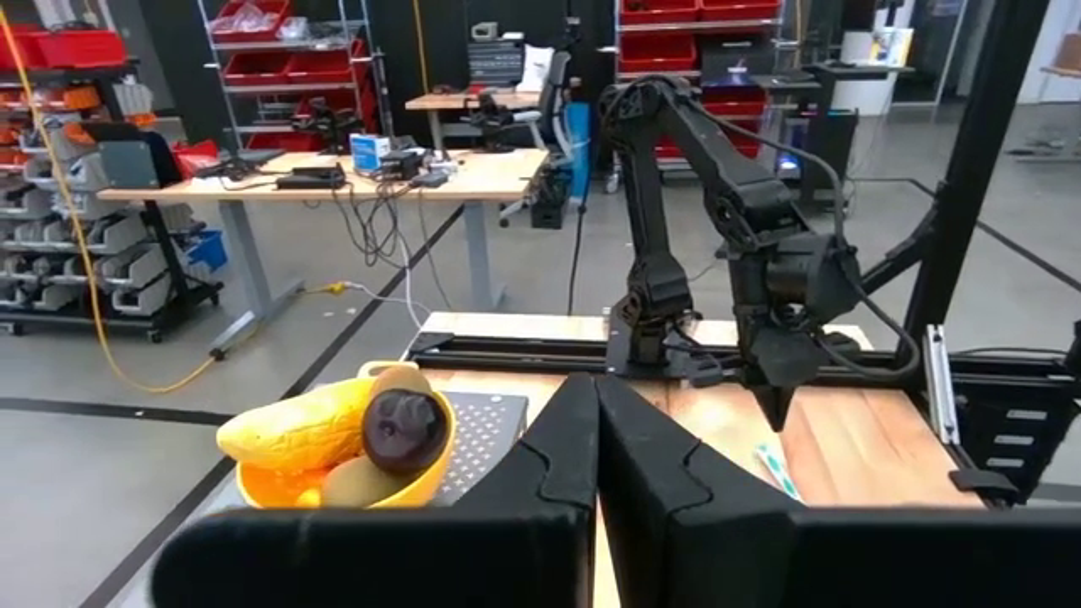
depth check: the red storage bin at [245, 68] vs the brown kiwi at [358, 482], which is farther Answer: The red storage bin.
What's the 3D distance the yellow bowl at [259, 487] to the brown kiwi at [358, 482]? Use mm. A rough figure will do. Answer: Roughly 72 mm.
